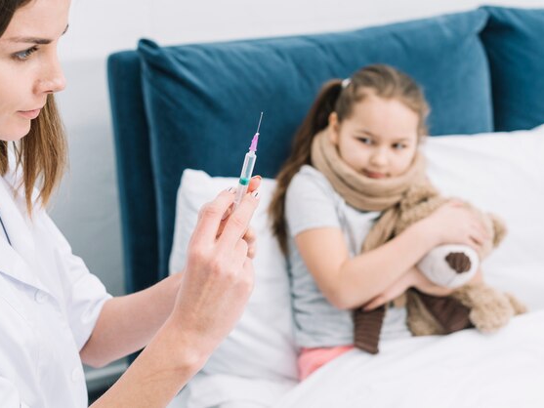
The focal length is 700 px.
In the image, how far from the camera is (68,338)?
1.03 meters

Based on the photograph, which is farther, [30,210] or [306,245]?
[306,245]

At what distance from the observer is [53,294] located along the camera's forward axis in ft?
3.33

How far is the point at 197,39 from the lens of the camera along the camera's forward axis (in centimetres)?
174

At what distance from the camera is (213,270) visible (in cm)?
80

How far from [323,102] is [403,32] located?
341 millimetres

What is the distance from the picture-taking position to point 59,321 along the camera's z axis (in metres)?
1.02

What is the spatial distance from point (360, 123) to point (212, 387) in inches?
24.2

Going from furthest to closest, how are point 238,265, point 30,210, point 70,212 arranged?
1. point 70,212
2. point 30,210
3. point 238,265

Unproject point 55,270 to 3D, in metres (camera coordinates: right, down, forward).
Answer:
(-0.34, 0.10, 1.09)

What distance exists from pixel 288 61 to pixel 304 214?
1.29 ft

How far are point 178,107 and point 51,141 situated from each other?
1.50ft

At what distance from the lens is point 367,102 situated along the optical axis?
1.47 meters

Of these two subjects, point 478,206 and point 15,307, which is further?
point 478,206

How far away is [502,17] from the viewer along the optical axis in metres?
1.92

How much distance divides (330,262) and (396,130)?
316mm

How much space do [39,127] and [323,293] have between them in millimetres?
642

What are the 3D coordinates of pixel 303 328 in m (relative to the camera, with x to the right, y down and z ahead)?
(0.06, 0.26, 1.45)

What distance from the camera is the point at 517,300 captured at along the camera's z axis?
149 centimetres

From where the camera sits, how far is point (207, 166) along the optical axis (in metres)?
1.51

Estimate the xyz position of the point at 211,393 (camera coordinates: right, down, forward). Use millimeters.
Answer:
(-116, 364, 1346)

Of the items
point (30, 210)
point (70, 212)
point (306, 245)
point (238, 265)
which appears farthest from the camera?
point (70, 212)
